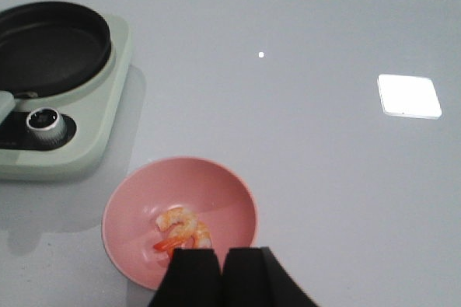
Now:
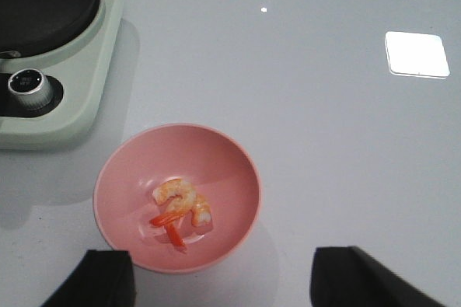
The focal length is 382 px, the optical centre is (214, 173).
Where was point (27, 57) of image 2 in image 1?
[44, 98]
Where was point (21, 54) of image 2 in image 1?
[38, 95]
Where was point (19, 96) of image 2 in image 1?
[36, 132]
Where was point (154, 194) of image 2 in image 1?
[157, 221]
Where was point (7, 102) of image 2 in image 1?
[24, 137]
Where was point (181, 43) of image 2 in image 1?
[183, 85]
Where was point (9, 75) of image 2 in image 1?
[27, 113]
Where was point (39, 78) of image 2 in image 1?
[54, 116]
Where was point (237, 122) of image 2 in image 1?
[235, 156]
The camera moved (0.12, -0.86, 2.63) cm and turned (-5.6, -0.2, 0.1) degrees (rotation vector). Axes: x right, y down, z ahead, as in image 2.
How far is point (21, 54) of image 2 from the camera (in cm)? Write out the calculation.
In image 1: (38, 95)
Lens distortion: small
Corrected for the turn = (38, 95) rotated by (5.6, 0.2, -0.1) degrees = (35, 56)
Parallax in x = 35 - 21 = 14 px
Pixels from centre = 35 - 214 = -179 px
Depth = (focal length × move right - pixels from centre × move ahead) / parallax = (382 × 0.12 - (-179) × 2.63) / 14 = (45.84 - (-470.77)) / 14 = 516.61 / 14 = 36.9 cm
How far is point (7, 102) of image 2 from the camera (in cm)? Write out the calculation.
In image 1: (24, 137)
Lens distortion: small
Corrected for the turn = (24, 137) rotated by (5.6, 0.2, -0.1) degrees = (23, 99)
Parallax in x = 23 - 7 = 16 px
Pixels from centre = 23 - 214 = -191 px
Depth = (focal length × move right - pixels from centre × move ahead) / parallax = (382 × 0.12 - (-191) × 2.63) / 16 = (45.84 - (-502.33)) / 16 = 548.17 / 16 = 34.3 cm
